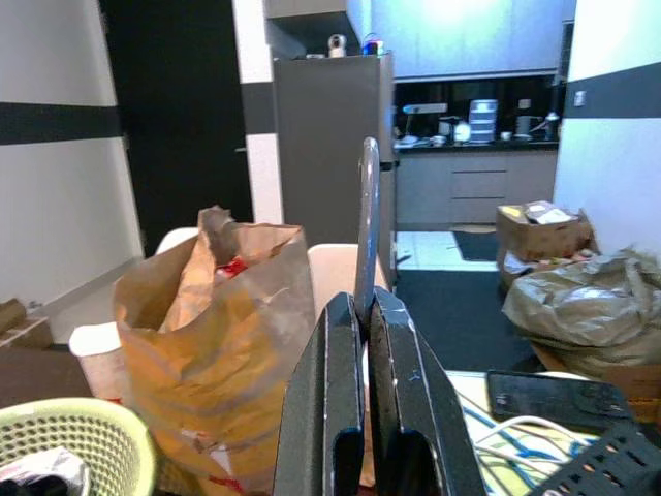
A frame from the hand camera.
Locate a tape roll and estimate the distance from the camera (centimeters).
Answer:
No tape roll in view, so I can't say.
Find the distance between the point at (314, 425) and the brown paper bag at (217, 340).
Answer:
around 31.4 cm
Guess how far the point at (326, 419) is from the lens.
Answer:
around 6.7 cm
